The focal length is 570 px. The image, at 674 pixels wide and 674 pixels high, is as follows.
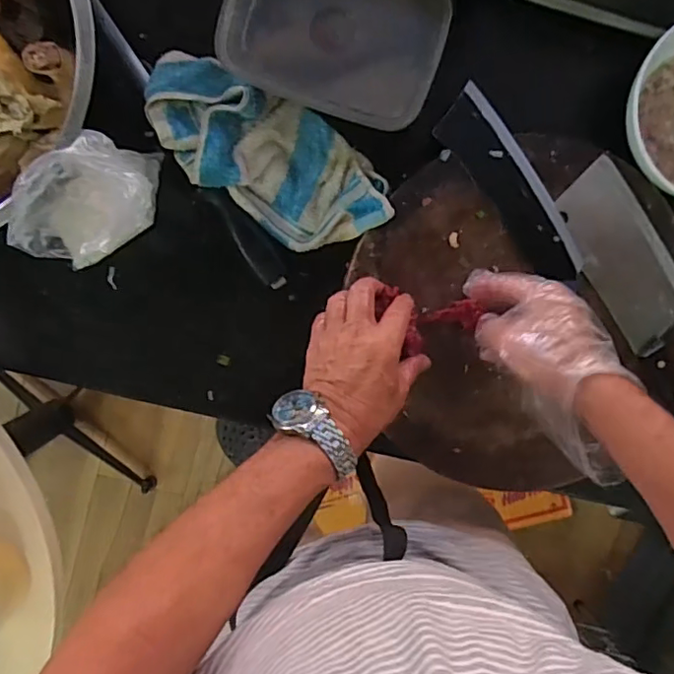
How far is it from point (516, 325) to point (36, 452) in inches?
41.46

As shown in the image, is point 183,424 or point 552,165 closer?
point 552,165

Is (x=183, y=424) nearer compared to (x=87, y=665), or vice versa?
(x=87, y=665)

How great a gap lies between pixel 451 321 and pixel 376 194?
0.137 m

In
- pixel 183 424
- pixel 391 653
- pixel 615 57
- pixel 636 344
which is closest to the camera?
pixel 391 653

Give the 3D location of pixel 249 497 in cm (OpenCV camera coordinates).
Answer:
(-5.9, 10.8, 38.1)

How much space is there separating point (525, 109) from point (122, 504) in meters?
1.079

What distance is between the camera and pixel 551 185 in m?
0.521

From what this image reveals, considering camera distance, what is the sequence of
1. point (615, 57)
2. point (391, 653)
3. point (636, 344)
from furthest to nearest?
point (615, 57)
point (636, 344)
point (391, 653)

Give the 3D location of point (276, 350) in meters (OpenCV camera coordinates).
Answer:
(-0.060, 0.013, 0.557)

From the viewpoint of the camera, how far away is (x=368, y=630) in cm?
28.7

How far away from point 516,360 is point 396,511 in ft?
0.920

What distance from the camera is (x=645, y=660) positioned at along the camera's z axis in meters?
1.216

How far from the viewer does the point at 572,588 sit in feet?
4.174

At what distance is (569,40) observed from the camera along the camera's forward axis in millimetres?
609

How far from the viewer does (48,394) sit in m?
1.148

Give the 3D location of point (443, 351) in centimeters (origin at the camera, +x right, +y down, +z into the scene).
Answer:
(10.2, 1.4, 54.2)

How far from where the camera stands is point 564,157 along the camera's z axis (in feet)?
1.700

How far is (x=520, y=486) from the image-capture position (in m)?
0.556

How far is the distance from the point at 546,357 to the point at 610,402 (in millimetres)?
52

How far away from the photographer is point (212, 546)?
13.80 inches

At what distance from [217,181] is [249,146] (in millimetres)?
48

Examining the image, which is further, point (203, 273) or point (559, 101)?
point (559, 101)
